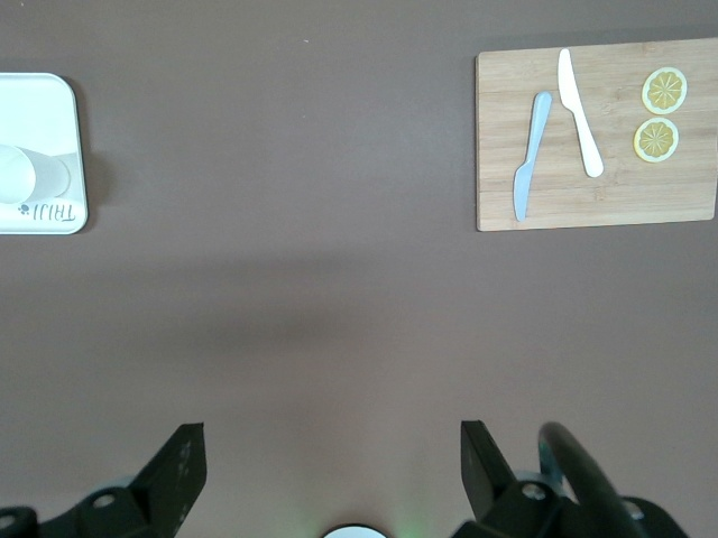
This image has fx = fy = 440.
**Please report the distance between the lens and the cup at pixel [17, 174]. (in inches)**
About 24.1 inches from the camera.

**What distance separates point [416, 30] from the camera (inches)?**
I'd say 22.9 inches.

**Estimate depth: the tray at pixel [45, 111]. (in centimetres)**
60.1 centimetres.

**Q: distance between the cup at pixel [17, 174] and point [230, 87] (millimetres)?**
Straight line: 330 millimetres.

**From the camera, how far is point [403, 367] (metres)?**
0.665 metres or so.

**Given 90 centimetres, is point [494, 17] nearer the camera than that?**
Yes.

